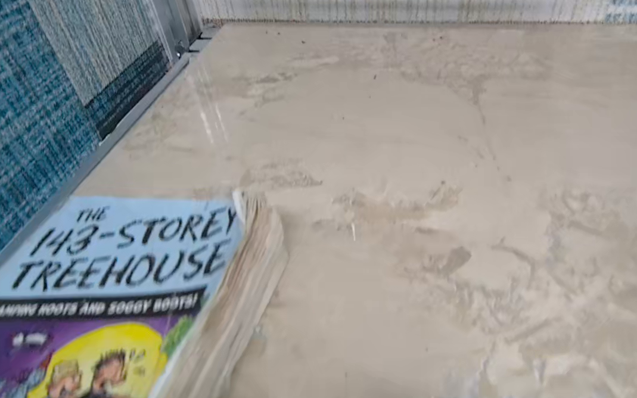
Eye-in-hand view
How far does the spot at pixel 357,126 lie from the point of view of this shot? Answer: The spot at pixel 357,126 sits about 25.8 cm away.
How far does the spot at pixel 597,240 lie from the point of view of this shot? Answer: I'd estimate 17.6 cm.
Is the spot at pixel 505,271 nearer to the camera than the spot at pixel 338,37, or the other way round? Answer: The spot at pixel 505,271, by the look of it.
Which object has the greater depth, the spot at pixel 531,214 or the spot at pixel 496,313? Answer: I think the spot at pixel 531,214.
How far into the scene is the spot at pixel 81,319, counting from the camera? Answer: The spot at pixel 81,319 sits about 15.5 cm away.
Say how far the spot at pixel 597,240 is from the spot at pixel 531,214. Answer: Roughly 3.1 cm in a straight line.
